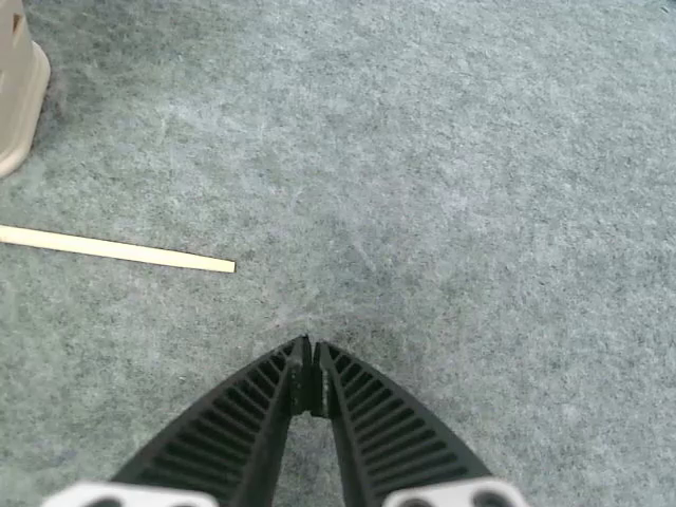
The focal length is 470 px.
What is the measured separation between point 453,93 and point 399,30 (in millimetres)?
49

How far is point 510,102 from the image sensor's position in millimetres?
283

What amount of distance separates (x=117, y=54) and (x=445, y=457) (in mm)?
210

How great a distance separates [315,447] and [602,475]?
127 mm

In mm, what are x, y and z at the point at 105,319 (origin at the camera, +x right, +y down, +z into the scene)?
(-85, 23, 167)

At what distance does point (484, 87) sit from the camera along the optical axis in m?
0.280

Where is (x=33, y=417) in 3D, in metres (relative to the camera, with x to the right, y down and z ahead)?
(-0.100, 0.052, 0.151)

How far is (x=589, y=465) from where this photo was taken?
0.673 ft

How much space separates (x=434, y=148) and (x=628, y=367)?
5.69 inches

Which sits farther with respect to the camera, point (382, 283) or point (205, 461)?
point (382, 283)

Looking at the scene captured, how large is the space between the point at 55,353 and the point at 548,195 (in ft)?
0.789

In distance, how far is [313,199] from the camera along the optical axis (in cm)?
21.0

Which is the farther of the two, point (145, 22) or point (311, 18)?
point (311, 18)

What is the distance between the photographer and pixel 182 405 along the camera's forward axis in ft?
0.547

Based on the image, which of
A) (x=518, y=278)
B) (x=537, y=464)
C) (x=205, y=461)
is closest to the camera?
(x=205, y=461)

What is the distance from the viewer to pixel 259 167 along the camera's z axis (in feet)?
0.681

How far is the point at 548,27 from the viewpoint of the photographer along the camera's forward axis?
327mm

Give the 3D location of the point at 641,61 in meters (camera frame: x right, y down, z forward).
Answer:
(0.214, -0.140, 0.347)

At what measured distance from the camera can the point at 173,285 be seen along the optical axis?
7.00 inches

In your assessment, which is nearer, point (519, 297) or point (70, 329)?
point (70, 329)

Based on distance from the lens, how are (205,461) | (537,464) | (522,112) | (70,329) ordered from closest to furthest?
(205,461), (70,329), (537,464), (522,112)

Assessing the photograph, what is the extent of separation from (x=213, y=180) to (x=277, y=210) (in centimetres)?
2.9

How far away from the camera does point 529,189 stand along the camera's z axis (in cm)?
25.9
